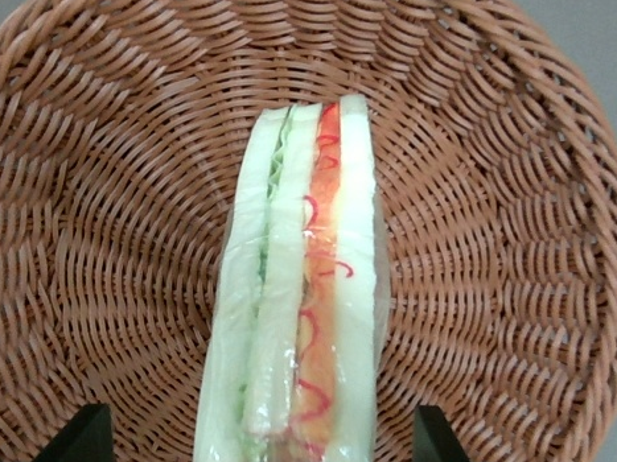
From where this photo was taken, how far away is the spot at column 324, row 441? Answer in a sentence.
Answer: The distance from the camera to the spot at column 324, row 441 is 5.2 in.
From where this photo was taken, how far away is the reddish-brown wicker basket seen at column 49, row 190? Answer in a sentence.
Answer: Along the camera's viewing axis, the reddish-brown wicker basket seen at column 49, row 190 is 9.3 in out.
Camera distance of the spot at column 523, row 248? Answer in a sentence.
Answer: The range from the camera to the spot at column 523, row 248 is 9.2 in.
